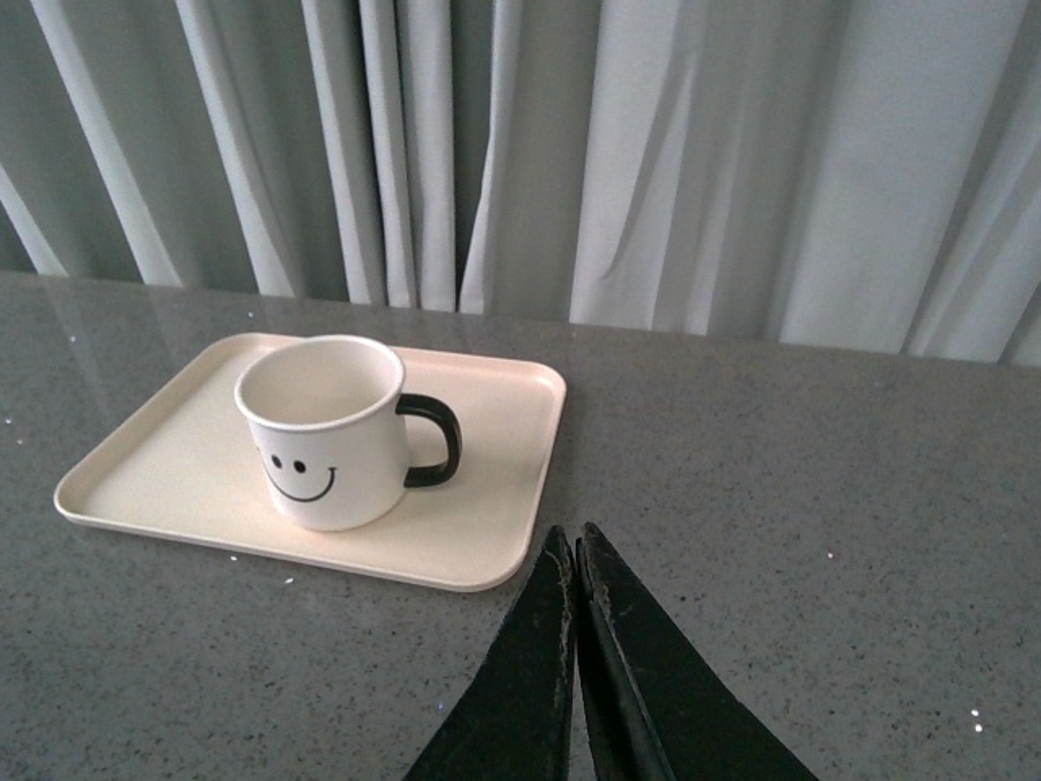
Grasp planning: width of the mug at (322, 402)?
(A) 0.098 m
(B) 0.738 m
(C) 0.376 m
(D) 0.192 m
(A) 0.098 m
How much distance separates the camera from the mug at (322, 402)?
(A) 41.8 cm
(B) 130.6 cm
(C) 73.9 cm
(A) 41.8 cm
